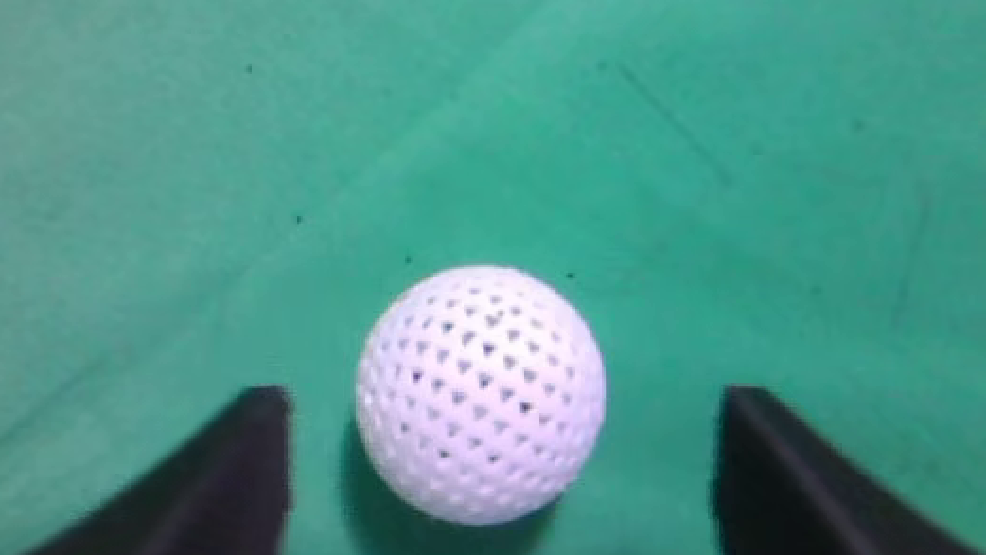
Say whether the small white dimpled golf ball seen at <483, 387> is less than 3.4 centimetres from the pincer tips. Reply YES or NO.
YES

